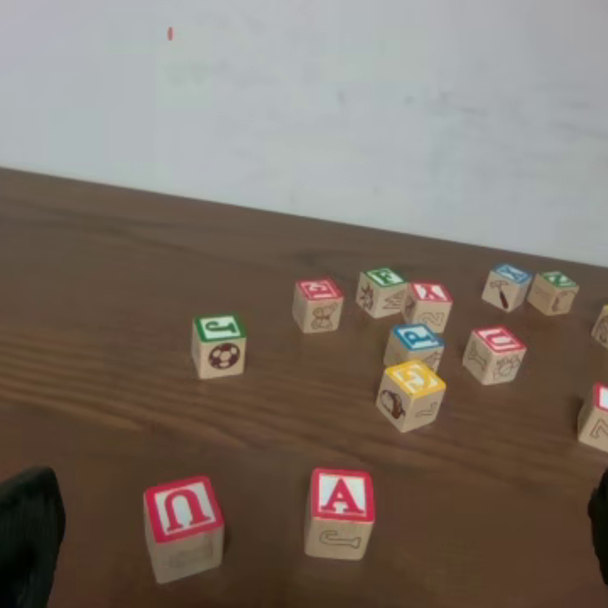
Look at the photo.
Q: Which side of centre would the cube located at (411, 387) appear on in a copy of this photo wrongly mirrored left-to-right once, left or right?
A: Left.
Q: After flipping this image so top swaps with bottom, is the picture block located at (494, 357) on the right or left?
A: Right.
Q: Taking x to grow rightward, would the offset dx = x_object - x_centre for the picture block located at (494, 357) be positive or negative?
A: Positive.
